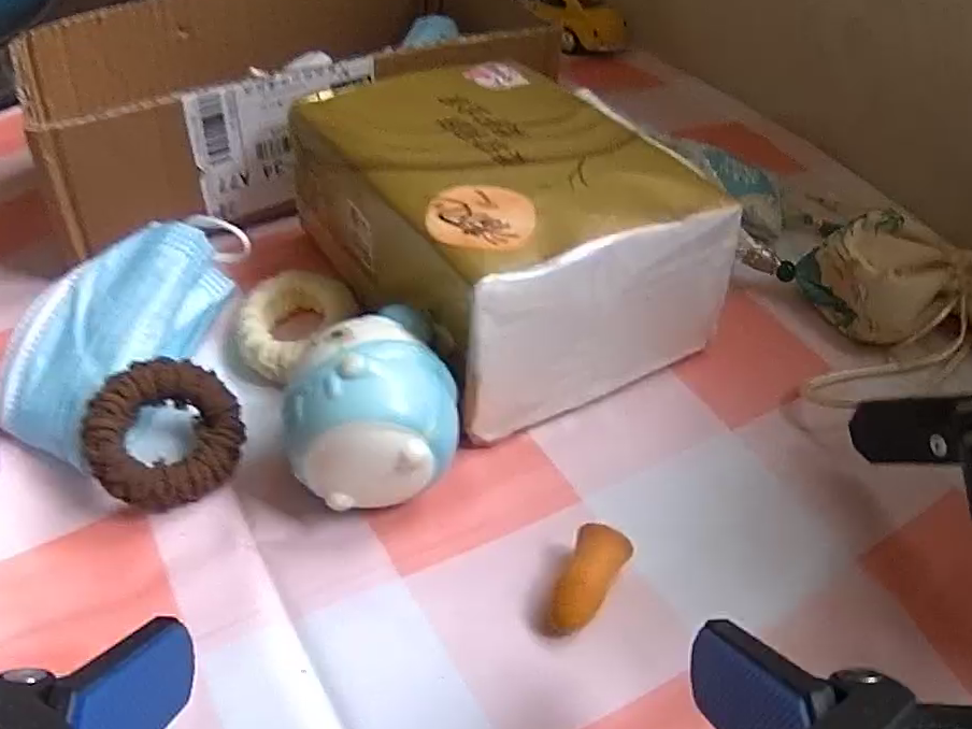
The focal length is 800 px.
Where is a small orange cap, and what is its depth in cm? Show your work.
Location: (588, 566)
Edges: (549, 636), (614, 528)
Size in the image = √((614 - 549)² + (636 - 528)²) = 126 px
Real size ≈ 3.1 cm
Depth = focal length · real size / size in the image = 800 · 3.1 / 126 = 19.7 cm
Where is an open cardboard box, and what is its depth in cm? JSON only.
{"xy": [129, 71], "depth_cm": 35.5}
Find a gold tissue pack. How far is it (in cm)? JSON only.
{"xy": [504, 199], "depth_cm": 21.3}
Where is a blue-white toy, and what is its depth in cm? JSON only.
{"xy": [371, 426], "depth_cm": 18.9}
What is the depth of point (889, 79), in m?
0.32
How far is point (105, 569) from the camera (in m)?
0.20
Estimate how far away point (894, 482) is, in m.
0.22
